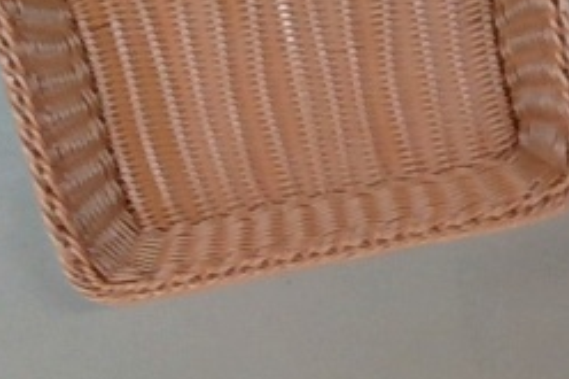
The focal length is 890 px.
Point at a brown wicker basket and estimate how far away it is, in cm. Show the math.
Position in the image: (290, 58)
Opposite edges: (18, 121), (567, 0)
Size in pixels = √((567 − 18)² + (121 − 0)²) = 562 px
True size ≈ 34.3 cm
Distance from the camera = focal length × true size / size in pixels = 890 × 34.3 / 562 = 54.3 cm
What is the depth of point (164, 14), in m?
0.588
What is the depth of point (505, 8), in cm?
57.9
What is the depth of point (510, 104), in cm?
60.3
